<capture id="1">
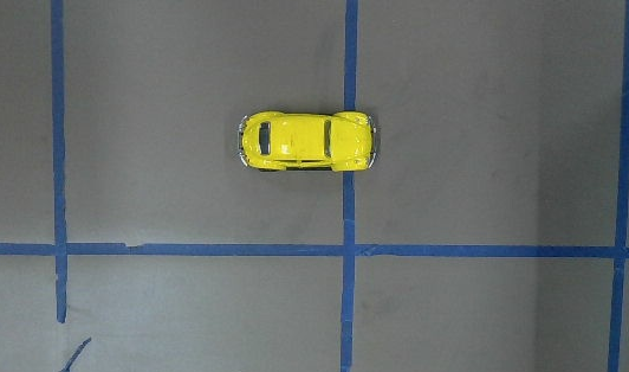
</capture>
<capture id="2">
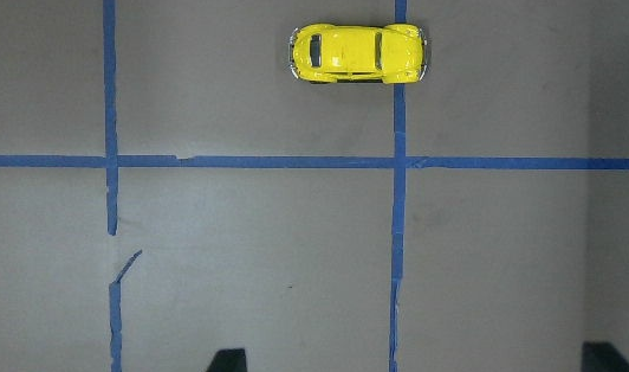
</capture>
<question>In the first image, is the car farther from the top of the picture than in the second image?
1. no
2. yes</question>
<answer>2</answer>
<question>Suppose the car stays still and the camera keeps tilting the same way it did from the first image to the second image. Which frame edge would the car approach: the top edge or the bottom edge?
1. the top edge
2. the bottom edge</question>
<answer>1</answer>
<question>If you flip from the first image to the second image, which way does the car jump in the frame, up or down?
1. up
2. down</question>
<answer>1</answer>
